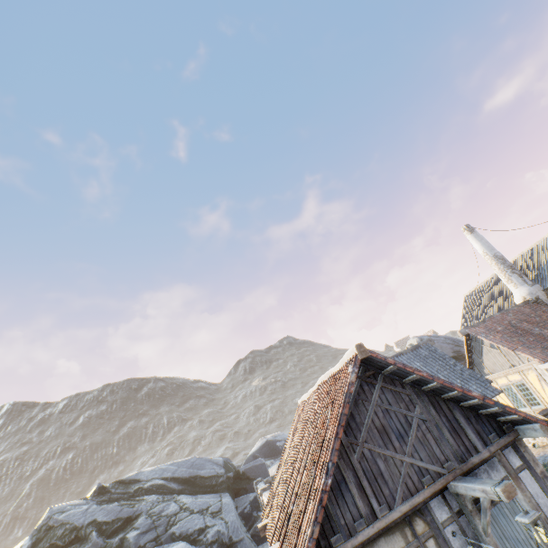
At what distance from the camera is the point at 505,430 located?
6.36 meters

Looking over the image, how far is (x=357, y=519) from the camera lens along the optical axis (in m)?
5.32

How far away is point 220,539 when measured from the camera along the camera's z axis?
624 inches

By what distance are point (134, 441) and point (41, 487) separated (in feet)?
62.9

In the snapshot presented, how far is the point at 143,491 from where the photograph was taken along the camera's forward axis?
2006cm

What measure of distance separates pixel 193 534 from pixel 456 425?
56.0ft

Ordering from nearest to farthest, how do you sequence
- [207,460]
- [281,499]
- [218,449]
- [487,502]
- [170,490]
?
[487,502]
[281,499]
[170,490]
[207,460]
[218,449]

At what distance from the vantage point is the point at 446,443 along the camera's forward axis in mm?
6128

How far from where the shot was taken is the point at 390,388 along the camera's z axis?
6.61 m

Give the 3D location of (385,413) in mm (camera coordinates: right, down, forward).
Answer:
(2476, 3104, 6353)

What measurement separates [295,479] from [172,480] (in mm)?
18883

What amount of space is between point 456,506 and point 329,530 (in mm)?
2742

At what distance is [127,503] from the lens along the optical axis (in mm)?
18524

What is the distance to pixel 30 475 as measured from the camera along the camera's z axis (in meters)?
68.7

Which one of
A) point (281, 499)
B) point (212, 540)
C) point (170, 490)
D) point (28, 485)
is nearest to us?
point (281, 499)

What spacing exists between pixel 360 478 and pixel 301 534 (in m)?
1.45

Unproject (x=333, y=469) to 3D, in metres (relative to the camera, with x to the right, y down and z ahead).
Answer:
(1.08, 3.53, 5.15)

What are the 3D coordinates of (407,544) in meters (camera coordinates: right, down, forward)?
(2.53, 5.14, 5.39)

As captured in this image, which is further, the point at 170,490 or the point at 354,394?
the point at 170,490

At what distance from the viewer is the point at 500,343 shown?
48.9 feet

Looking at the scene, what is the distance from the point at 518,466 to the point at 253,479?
21.4 metres

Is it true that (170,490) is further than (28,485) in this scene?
No

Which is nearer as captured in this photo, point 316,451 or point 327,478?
point 327,478
